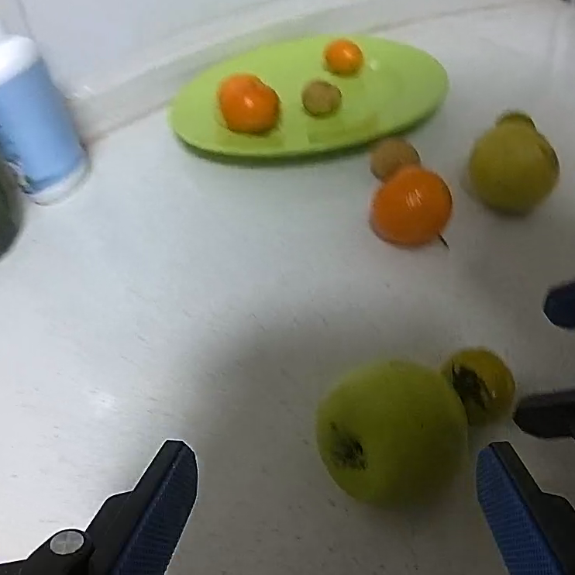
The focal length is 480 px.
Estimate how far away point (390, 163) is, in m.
0.27
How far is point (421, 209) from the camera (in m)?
0.22
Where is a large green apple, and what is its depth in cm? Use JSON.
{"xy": [390, 426], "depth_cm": 13.6}
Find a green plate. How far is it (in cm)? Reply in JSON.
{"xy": [400, 87], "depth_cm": 34.2}
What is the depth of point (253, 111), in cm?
29.8
